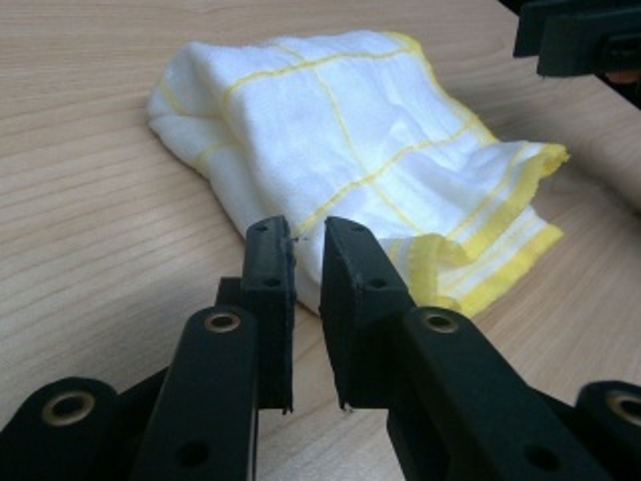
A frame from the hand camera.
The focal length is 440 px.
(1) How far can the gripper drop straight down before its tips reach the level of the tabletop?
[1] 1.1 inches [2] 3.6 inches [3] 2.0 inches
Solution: 1
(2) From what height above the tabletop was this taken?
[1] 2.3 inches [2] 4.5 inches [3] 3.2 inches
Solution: 2
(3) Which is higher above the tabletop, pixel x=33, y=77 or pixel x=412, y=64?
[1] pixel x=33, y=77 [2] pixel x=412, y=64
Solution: 2
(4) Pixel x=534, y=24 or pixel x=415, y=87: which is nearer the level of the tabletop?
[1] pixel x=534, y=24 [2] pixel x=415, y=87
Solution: 2
